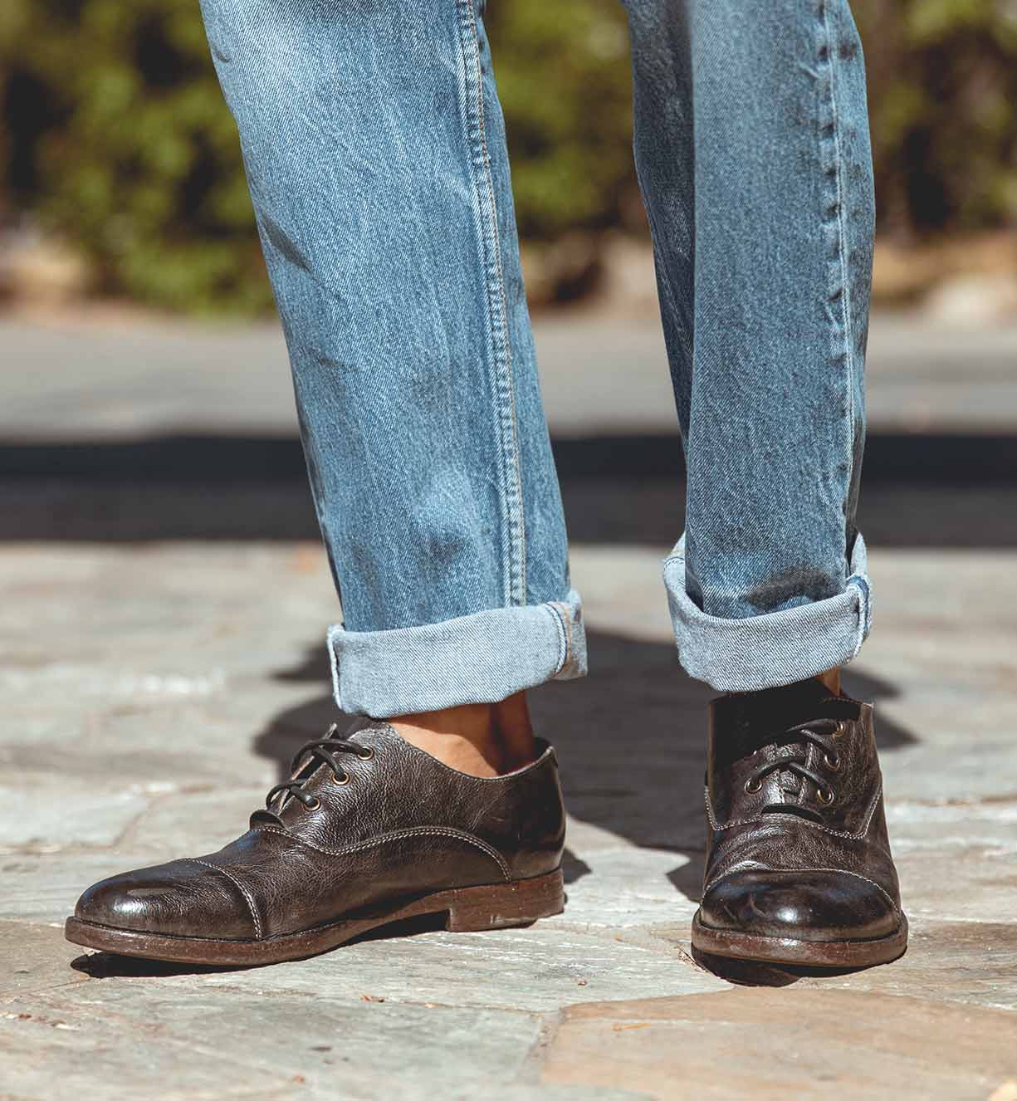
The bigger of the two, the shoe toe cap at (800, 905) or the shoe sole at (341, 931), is the shoe sole.
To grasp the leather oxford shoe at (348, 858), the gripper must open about eleven centimetres.
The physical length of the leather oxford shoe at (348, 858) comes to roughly twenty-nine centimetres.
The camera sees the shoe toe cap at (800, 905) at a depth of one hundred fifty-one centimetres.
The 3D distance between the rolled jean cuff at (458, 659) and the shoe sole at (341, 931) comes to seventeen centimetres.
